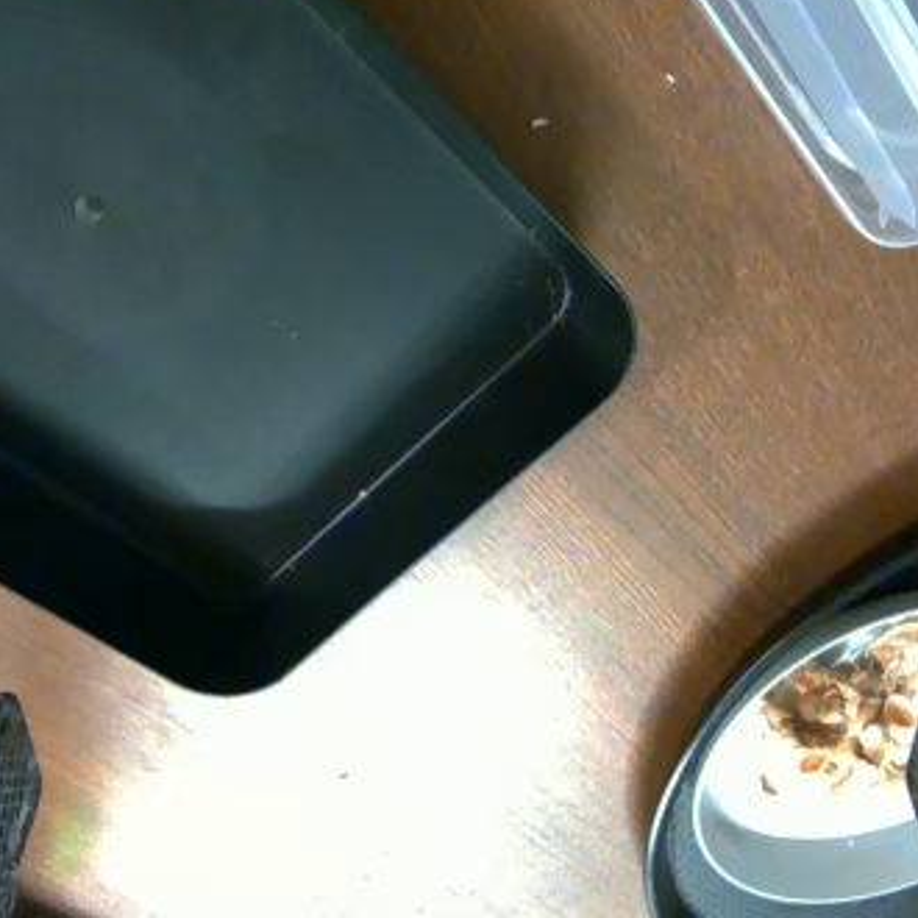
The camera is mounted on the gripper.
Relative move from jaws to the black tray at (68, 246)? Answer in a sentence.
Travel 0.121 m to the left, 0.002 m up and 0.188 m forward.
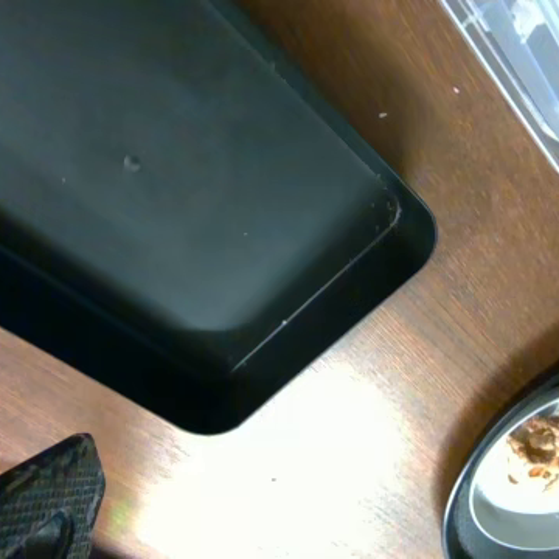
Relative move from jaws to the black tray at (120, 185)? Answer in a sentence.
Travel 0.117 m to the left, 0.004 m up and 0.180 m forward.
